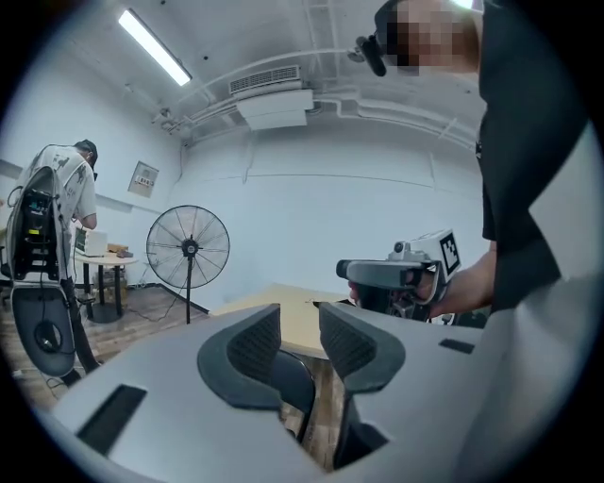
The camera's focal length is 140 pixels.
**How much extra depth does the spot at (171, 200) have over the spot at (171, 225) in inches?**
54.4

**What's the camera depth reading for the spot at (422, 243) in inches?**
6.9

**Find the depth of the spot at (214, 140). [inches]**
92.4

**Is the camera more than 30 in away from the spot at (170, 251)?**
Yes

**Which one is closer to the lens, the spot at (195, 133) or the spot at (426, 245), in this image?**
spot at (426, 245)

